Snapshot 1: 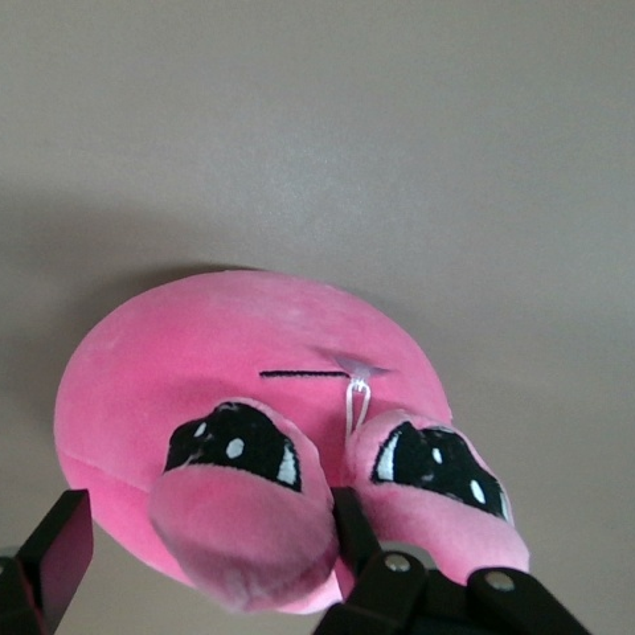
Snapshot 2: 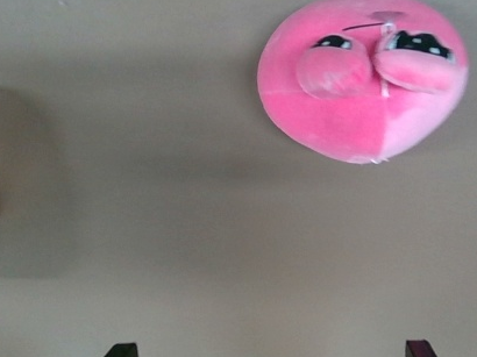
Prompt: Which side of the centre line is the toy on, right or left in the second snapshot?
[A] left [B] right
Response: B

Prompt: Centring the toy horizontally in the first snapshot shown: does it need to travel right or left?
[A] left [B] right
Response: B

